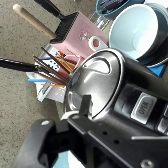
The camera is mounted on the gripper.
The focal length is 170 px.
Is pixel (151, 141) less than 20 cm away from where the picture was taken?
Yep.
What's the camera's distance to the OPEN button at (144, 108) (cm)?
16.3
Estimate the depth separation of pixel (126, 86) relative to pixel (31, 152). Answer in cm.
9.1
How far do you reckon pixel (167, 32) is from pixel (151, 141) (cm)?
37.6
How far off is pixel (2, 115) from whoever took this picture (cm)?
54.4
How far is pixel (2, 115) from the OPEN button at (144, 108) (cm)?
48.8
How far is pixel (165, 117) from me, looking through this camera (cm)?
15.7
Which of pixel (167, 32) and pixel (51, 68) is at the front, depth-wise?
pixel (167, 32)
